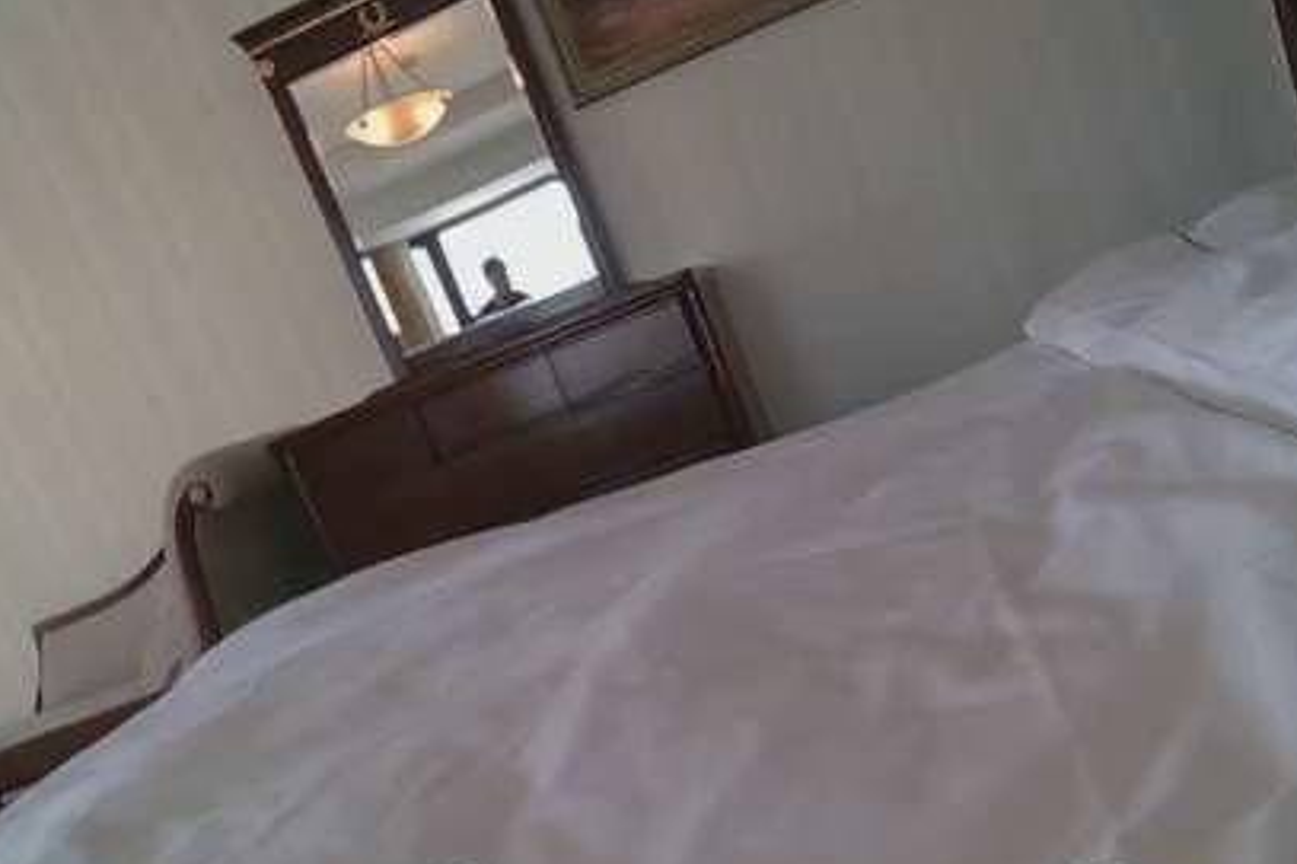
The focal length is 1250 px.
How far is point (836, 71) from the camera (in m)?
3.230
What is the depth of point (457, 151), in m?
3.342
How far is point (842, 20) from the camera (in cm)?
319.7
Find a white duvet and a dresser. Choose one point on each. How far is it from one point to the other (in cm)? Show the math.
White duvet: at (785, 718), depth ~ 56.7 cm
Dresser: at (623, 390), depth ~ 304.3 cm
Difference in the image plane ~ 64.0 cm
Depth difference = 304.3 - 56.7 = 247.6 cm
Straight-line distance = sqrt(difference in the image plane**2 + depth difference**2) = sqrt(64.0**2 + 247.6**2) = 255.7 cm
